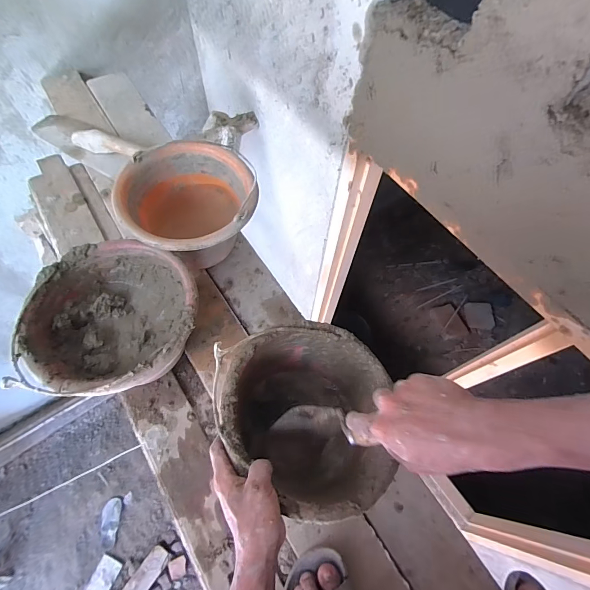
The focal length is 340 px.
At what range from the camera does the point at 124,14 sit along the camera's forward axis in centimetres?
108.0

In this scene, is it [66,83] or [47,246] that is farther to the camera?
[66,83]

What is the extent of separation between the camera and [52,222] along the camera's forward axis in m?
0.779

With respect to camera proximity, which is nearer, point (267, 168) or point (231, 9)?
point (231, 9)

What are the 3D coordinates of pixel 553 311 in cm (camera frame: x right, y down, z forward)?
(42.7, 2.7, 56.3)

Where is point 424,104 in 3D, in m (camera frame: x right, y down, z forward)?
(0.215, -0.317, 0.567)

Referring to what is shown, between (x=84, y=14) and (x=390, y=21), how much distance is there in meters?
1.008

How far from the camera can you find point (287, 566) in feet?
1.703

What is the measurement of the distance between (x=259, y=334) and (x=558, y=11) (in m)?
0.507

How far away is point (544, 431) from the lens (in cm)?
26.1

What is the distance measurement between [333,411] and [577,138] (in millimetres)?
454

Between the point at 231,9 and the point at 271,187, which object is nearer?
the point at 231,9

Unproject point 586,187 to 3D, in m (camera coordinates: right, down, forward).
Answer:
(0.370, -0.136, 0.433)

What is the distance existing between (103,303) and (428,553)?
0.656 metres

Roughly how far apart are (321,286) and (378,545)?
98.0cm

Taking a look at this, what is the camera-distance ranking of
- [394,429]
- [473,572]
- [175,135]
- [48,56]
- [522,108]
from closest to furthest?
[394,429], [522,108], [473,572], [48,56], [175,135]

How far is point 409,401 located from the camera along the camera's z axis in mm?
320

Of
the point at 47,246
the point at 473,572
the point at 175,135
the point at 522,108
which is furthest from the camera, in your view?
the point at 175,135

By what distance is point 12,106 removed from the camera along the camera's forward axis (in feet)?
3.644

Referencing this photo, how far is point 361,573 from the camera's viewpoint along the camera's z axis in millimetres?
515

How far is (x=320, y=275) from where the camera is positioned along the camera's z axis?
1.353m

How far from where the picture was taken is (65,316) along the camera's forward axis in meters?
0.547

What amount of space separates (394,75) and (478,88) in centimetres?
16.2
